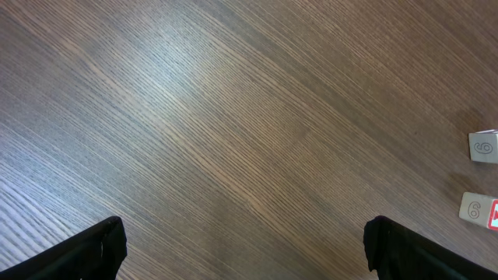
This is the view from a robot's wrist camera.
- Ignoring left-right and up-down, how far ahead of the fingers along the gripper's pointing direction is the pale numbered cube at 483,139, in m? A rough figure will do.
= 0.16
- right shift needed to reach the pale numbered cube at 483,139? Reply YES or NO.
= YES
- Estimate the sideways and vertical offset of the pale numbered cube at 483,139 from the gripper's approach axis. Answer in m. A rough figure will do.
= right 0.24; down 0.04
